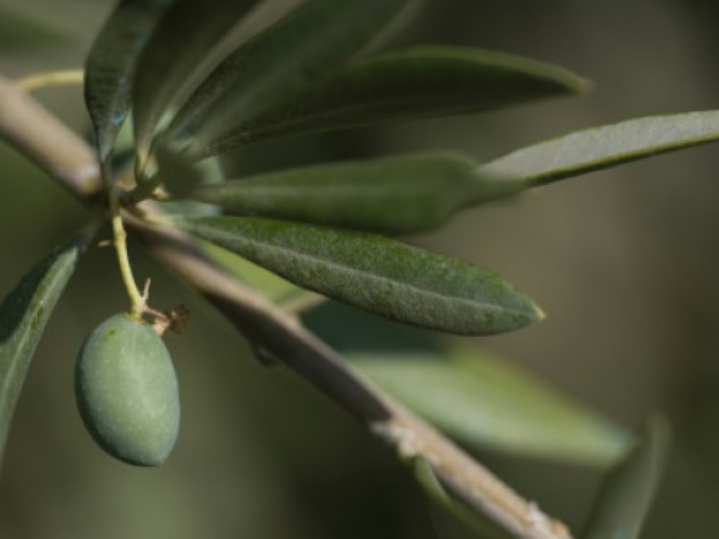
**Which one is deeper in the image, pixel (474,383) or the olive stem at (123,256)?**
Pixel (474,383).

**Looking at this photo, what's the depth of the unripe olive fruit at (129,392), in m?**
0.239 m.

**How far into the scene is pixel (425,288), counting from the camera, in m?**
0.245 m.

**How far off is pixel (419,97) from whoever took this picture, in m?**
0.233 m.

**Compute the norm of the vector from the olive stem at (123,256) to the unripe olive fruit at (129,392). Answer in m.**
0.022 m.

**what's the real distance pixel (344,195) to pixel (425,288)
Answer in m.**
0.015 m.

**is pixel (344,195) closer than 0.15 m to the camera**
No.

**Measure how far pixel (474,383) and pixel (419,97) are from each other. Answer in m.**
0.120 m.

